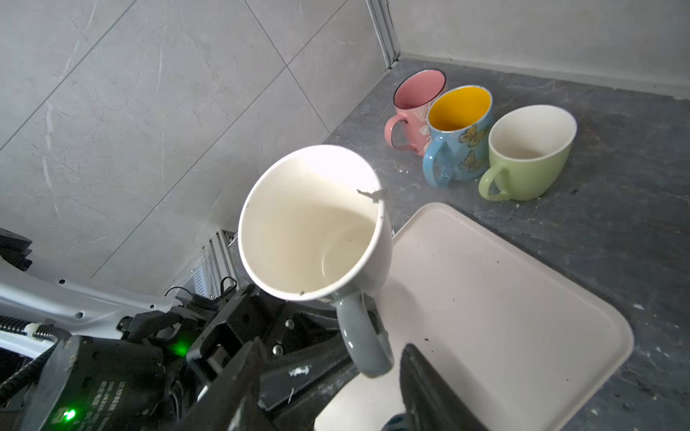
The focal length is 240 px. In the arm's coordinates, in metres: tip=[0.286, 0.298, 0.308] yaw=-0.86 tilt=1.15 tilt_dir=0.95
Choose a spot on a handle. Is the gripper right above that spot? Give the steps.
Handle: pixel (367, 344)
Spot straight below the gripper: (343, 358)
Error right in the picture ≈ 0.012 m
Error up in the picture ≈ 0.003 m
Picture right, in the arm's axes = (cos(yaw), sin(yaw)) = (cos(-0.86), sin(-0.86)) = (0.652, -0.758)
Picture up, in the arm's axes = (-sin(yaw), cos(yaw)) = (0.758, 0.652)
Move = error right × picture right + error up × picture up = 0.012 × (0.652, -0.758) + 0.003 × (0.758, 0.652) = (0.010, -0.007) m
Goal = tip + move = (0.286, 0.298) + (0.010, -0.007) = (0.296, 0.291) m
Length of the move = √(0.010² + (-0.007)²) = 0.012 m
Lined up (within 0.02 m)? 0.012 < 0.02, so yes
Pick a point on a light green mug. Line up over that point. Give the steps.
Light green mug: pixel (533, 133)
Spot straight below the gripper: (343, 358)
Error right in the picture ≈ 0.201 m
Error up in the picture ≈ 0.255 m
Picture right, in the arm's axes = (cos(yaw), sin(yaw)) = (cos(-0.86), sin(-0.86)) = (0.652, -0.758)
Picture up, in the arm's axes = (-sin(yaw), cos(yaw)) = (0.758, 0.652)
Move = error right × picture right + error up × picture up = 0.201 × (0.652, -0.758) + 0.255 × (0.758, 0.652) = (0.324, 0.014) m
Goal = tip + move = (0.286, 0.298) + (0.324, 0.014) = (0.610, 0.312) m
Length of the move = √(0.324² + 0.014²) = 0.324 m
Lined up to begin with (within 0.02 m)? 0.324 ≥ 0.02, so no
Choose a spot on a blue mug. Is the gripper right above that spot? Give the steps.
Blue mug: pixel (461, 117)
Spot straight below the gripper: (343, 358)
Error right in the picture ≈ 0.136 m
Error up in the picture ≈ 0.333 m
Picture right, in the arm's axes = (cos(yaw), sin(yaw)) = (cos(-0.86), sin(-0.86)) = (0.652, -0.758)
Picture up, in the arm's axes = (-sin(yaw), cos(yaw)) = (0.758, 0.652)
Move = error right × picture right + error up × picture up = 0.136 × (0.652, -0.758) + 0.333 × (0.758, 0.652) = (0.341, 0.114) m
Goal = tip + move = (0.286, 0.298) + (0.341, 0.114) = (0.627, 0.412) m
Length of the move = √(0.341² + 0.114²) = 0.360 m
Lined up (within 0.02 m)? 0.360 ≥ 0.02, so no
